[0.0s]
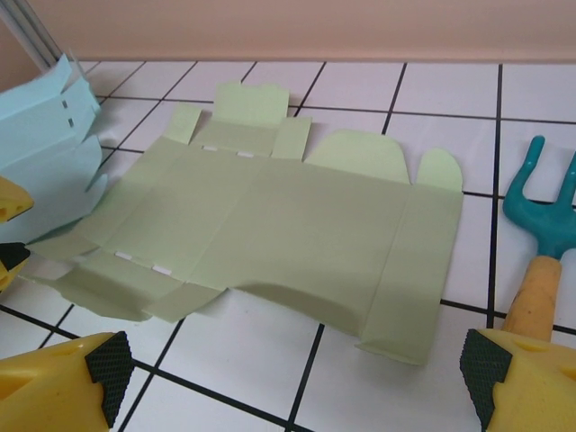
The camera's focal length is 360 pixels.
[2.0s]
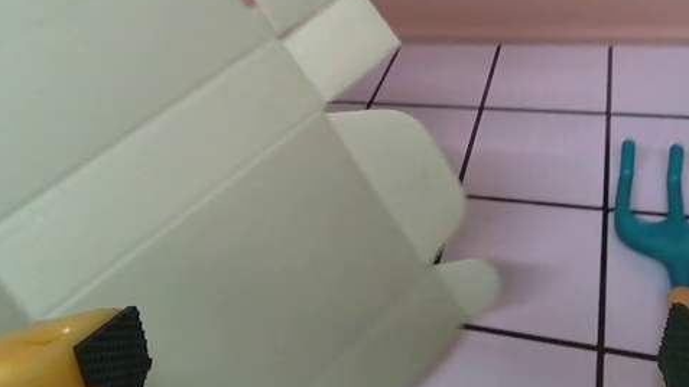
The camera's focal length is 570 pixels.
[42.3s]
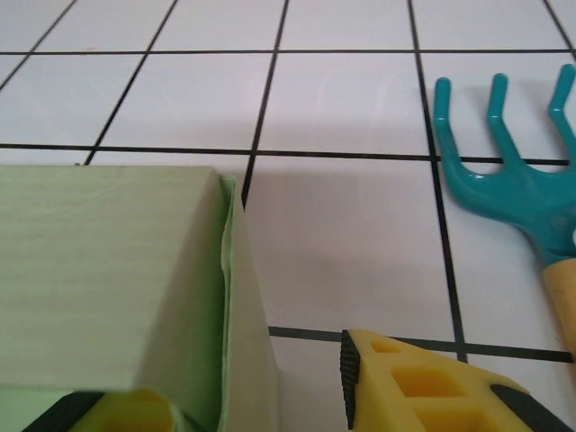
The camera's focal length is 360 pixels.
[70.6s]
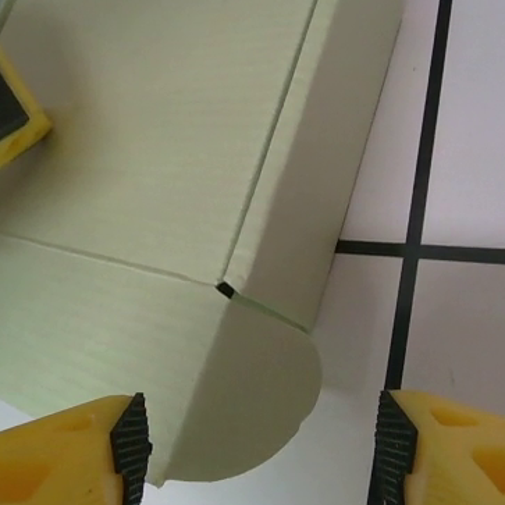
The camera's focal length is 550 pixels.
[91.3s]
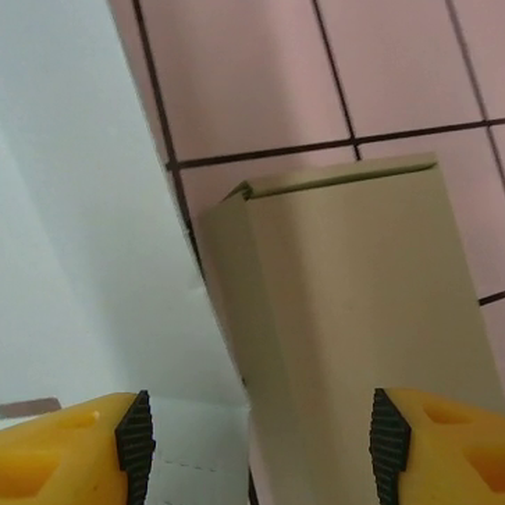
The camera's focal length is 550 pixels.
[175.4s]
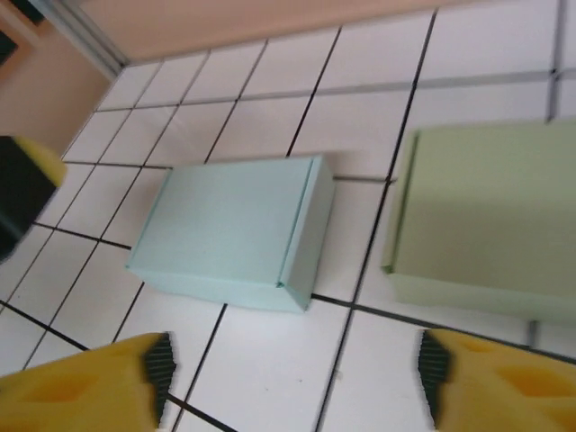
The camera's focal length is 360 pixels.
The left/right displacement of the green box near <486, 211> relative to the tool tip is 10.4 cm to the right.
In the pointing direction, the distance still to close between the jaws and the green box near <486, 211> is 10.5 cm.
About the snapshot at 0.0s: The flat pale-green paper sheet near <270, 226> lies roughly 20.9 cm from the fingertips.
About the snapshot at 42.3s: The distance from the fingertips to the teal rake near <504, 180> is 14.2 cm.
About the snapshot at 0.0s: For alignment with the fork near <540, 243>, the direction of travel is right.
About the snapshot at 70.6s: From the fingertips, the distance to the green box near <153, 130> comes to 8.4 cm.
